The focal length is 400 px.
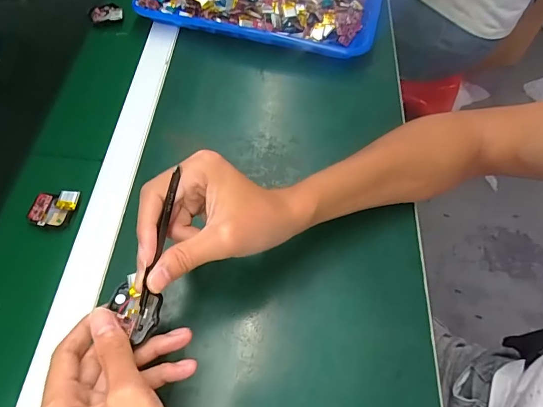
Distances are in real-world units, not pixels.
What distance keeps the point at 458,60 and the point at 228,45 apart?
0.60 metres

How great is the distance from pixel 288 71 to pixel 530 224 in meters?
1.01

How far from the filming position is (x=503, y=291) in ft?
3.70

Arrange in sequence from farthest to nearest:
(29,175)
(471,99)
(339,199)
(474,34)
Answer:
(471,99) → (474,34) → (29,175) → (339,199)

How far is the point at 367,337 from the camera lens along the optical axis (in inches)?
13.96

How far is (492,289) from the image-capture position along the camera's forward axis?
1131 millimetres

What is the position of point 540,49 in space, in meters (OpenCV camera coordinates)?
(0.952, -0.557, 1.524)

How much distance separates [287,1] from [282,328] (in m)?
0.43

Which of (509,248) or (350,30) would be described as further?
(509,248)

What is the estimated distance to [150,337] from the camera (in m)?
0.28

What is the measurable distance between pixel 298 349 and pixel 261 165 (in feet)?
0.64

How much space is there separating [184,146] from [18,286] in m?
0.22

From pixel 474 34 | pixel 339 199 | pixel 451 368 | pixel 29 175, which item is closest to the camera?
pixel 339 199

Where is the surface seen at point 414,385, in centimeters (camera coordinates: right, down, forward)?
(11.2, 14.5, 33.8)

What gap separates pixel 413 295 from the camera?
1.248 feet

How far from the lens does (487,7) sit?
804mm

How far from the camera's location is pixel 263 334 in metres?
0.35

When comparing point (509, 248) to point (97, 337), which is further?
point (509, 248)

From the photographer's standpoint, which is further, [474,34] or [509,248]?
[509,248]

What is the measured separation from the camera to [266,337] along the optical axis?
351mm

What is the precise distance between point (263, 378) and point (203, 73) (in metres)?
0.38

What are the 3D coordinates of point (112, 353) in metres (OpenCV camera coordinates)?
(-0.101, 0.095, 0.244)

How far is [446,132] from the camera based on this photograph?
1.303ft
